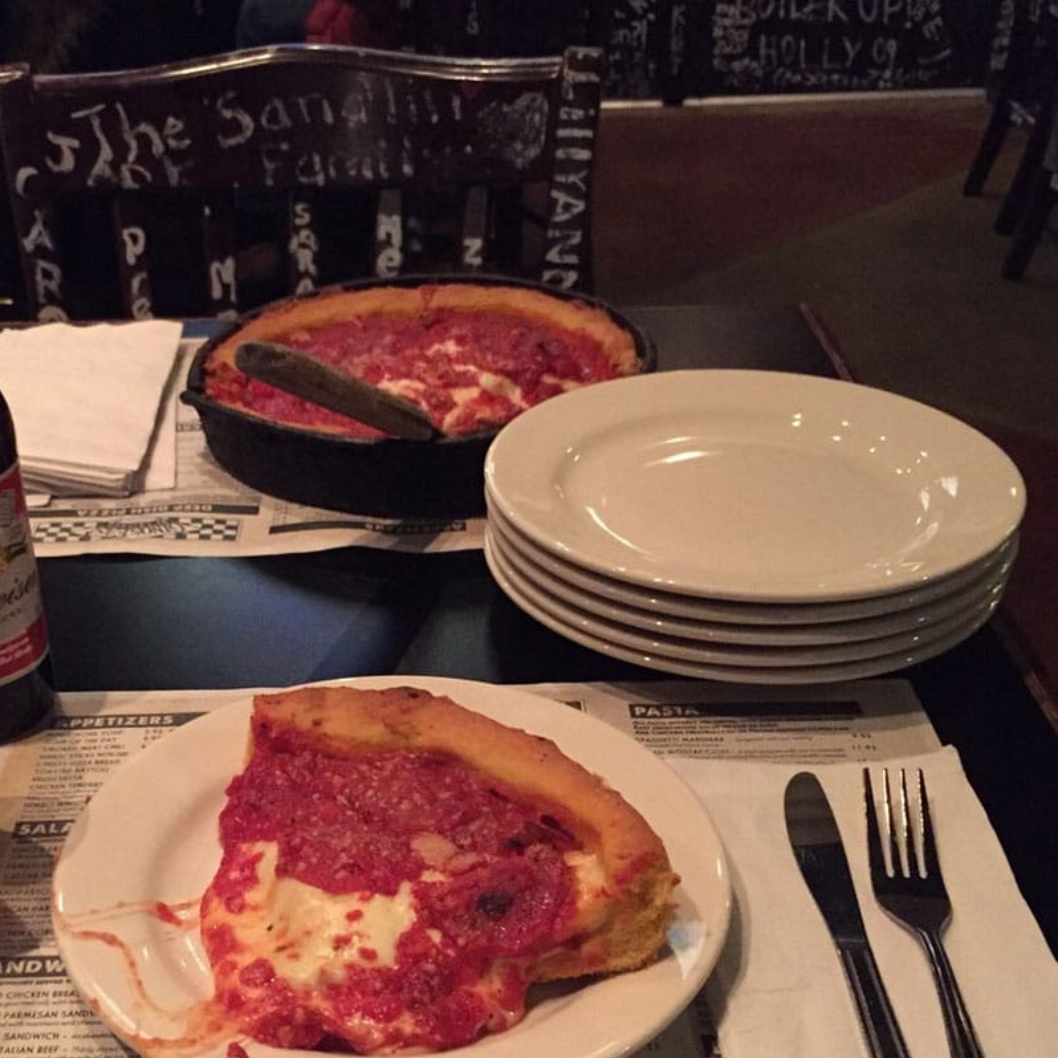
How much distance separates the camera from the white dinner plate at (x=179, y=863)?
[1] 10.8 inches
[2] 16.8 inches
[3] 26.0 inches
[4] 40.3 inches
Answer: 3
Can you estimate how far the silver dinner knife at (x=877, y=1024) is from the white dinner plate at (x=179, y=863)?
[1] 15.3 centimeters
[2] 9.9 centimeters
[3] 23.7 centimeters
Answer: 3
